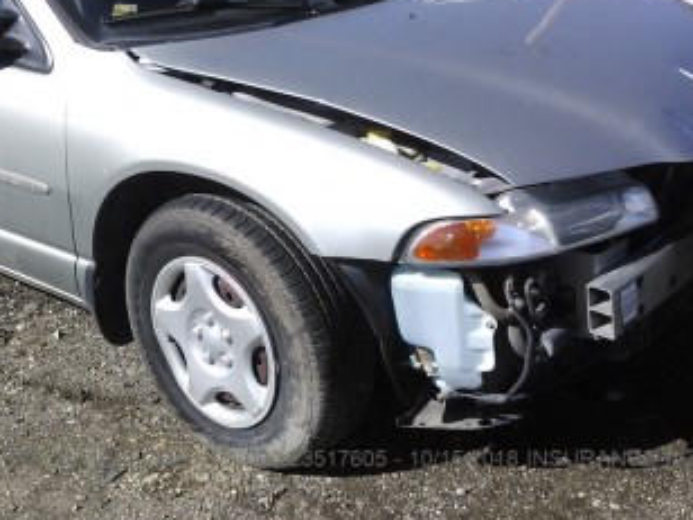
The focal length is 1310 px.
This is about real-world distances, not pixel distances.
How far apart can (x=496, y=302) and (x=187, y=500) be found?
100 centimetres

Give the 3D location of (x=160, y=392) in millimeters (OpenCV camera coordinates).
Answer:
(-513, 367, 3601)

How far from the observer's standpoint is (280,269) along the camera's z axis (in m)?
3.08

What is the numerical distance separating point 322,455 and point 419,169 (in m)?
0.86

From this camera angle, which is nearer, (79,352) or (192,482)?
(192,482)

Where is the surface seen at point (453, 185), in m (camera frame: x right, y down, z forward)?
(0.24, -0.17, 2.92)

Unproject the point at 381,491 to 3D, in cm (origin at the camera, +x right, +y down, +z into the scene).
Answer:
(9, 59, 338)

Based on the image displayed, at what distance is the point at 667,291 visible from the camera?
3165mm

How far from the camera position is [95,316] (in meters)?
3.70

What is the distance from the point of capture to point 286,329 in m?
3.12

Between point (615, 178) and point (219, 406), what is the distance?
3.89 ft

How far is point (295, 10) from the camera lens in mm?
3674

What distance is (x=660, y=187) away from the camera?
319 cm

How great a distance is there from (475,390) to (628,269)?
1.45 ft

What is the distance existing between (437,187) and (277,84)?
0.55 meters

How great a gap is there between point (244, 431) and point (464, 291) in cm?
80

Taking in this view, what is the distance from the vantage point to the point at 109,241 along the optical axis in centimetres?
358

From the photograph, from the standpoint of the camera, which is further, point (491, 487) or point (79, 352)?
point (79, 352)

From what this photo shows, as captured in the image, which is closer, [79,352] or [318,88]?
[318,88]

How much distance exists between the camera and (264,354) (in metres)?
3.30

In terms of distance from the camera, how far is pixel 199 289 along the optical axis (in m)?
3.32
